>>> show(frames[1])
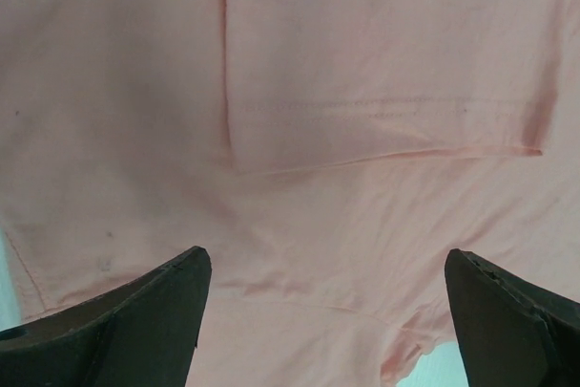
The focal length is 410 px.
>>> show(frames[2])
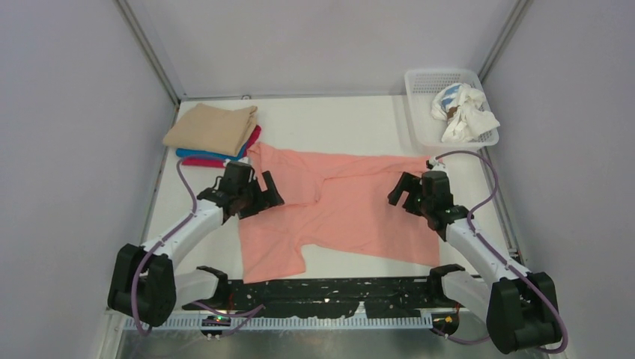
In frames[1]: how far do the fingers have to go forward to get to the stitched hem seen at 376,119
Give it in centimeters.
about 7.9 cm
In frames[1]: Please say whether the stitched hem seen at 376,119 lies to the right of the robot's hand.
yes
